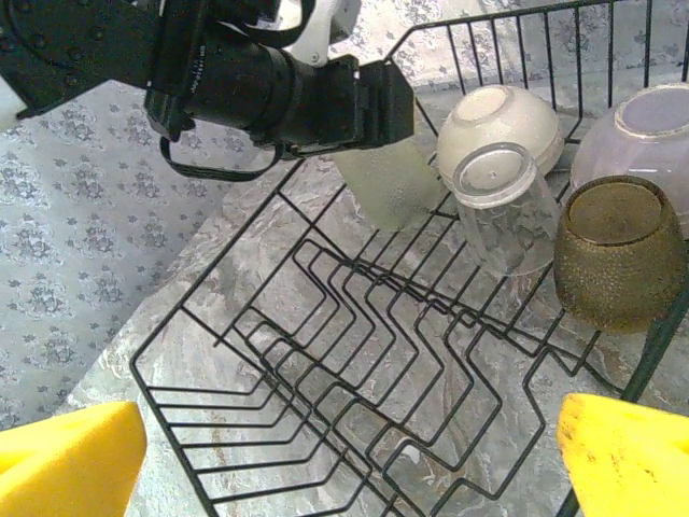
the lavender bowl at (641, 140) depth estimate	26.1 cm
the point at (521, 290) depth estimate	34.2 cm
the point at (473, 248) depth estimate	34.0 cm
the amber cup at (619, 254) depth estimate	21.7 cm
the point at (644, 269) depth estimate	22.0 cm
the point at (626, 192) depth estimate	22.8 cm
